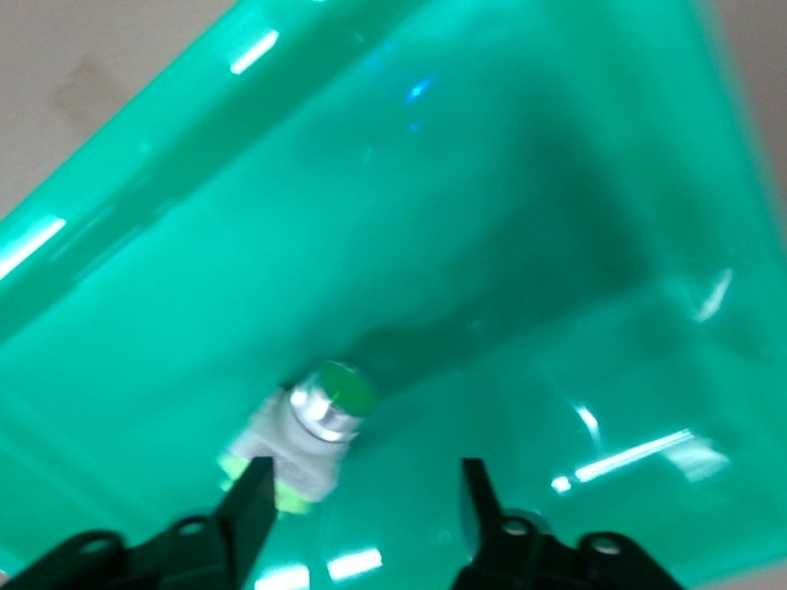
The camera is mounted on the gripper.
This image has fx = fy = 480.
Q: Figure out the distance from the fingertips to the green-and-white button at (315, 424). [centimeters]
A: 3.1 centimetres.
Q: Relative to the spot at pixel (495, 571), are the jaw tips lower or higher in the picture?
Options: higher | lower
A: higher
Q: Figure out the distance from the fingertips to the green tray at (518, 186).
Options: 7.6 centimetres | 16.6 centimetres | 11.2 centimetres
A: 11.2 centimetres
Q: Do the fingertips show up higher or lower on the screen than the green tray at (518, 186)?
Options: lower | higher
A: lower
